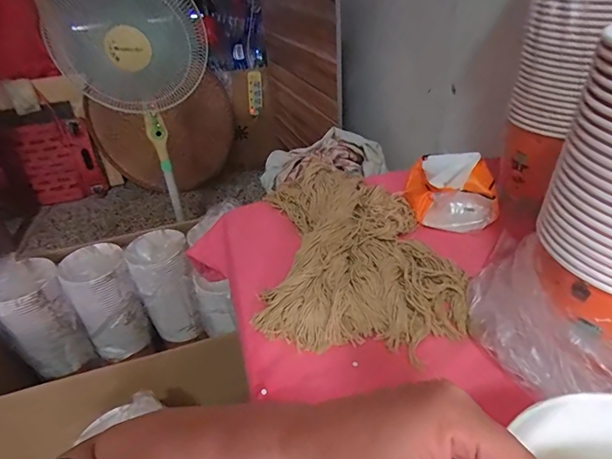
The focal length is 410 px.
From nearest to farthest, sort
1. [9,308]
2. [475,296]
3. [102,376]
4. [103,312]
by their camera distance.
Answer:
[475,296], [102,376], [9,308], [103,312]

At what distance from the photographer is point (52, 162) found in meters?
2.169

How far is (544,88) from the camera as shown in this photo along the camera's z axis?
1.760 ft

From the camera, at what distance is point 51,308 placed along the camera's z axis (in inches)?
41.88

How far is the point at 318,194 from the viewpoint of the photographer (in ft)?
2.025

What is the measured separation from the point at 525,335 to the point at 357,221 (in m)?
0.247

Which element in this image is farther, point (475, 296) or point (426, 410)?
point (475, 296)

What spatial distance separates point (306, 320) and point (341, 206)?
18.1cm

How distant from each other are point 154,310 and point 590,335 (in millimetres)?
1073

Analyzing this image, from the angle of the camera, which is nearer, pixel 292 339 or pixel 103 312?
pixel 292 339

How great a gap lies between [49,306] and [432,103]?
1.173 meters

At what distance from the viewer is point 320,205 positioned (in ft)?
1.955

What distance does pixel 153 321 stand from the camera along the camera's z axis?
1189 millimetres

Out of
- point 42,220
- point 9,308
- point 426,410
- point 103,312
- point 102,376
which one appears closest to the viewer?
point 426,410

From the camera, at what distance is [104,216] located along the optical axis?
2180mm

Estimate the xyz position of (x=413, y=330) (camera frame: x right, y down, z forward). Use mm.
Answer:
(117, 109, 439)

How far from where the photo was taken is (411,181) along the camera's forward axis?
0.686 metres

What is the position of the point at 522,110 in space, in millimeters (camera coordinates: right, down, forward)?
(300, -165, 564)

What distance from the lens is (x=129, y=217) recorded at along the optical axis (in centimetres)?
218.1

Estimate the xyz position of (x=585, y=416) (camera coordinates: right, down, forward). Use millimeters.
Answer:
(169, 113, 244)

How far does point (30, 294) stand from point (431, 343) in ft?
3.273
